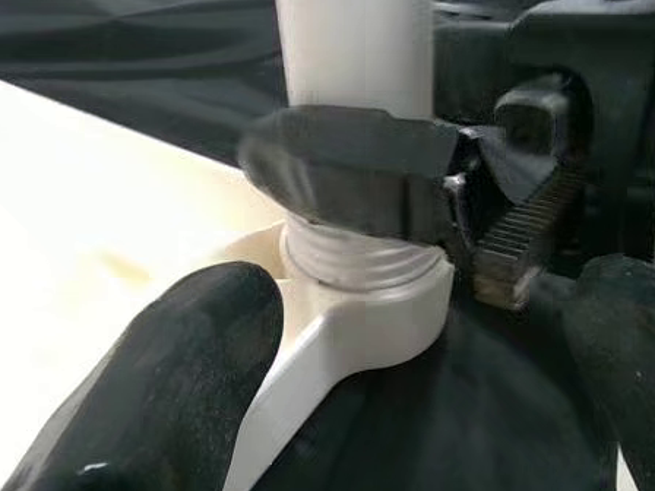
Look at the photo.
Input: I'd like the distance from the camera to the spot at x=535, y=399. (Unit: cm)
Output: 17.3 cm
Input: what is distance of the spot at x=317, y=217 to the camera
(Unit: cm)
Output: 12.0 cm
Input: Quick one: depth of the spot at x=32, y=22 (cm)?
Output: 36.9 cm
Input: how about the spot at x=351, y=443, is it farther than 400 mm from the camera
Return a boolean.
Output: false
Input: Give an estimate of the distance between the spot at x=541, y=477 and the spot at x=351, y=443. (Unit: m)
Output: 0.053 m
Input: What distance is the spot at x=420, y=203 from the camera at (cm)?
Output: 9.8 cm
